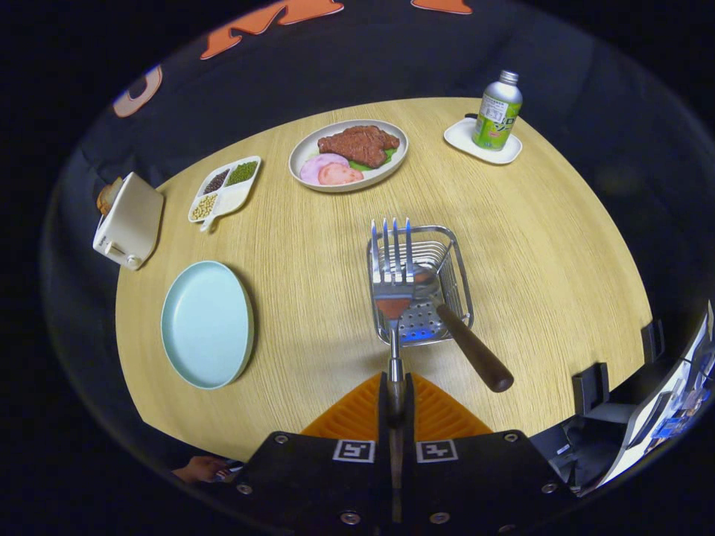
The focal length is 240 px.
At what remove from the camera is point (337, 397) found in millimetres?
238

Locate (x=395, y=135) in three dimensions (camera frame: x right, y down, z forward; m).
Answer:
(0.054, -0.259, 0.356)

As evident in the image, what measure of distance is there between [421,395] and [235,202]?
0.427 m

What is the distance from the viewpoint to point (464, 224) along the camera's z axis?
28.6 cm

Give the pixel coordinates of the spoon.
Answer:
[472,346]

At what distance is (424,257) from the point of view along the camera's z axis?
0.251 m

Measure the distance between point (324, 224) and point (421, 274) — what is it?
15.6 cm

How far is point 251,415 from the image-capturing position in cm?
24.8

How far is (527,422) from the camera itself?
17.5 centimetres

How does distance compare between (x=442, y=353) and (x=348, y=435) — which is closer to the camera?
(x=348, y=435)

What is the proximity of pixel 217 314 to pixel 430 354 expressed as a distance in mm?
284

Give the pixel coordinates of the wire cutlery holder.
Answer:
(461,275)

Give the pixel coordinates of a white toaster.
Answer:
[129,220]

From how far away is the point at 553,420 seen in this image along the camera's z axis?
0.538ft

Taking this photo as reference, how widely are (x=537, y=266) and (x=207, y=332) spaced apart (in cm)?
45.8

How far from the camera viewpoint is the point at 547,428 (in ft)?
0.533

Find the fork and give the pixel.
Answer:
[392,267]

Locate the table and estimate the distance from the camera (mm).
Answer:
(555, 253), 244 mm

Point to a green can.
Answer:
[497,112]

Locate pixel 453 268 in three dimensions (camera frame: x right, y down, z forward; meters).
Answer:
(0.103, 0.000, 0.251)

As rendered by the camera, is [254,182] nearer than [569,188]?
No

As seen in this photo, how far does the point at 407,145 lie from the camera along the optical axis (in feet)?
1.074

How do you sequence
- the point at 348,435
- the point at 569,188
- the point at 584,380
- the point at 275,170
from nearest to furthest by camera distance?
the point at 348,435, the point at 584,380, the point at 569,188, the point at 275,170
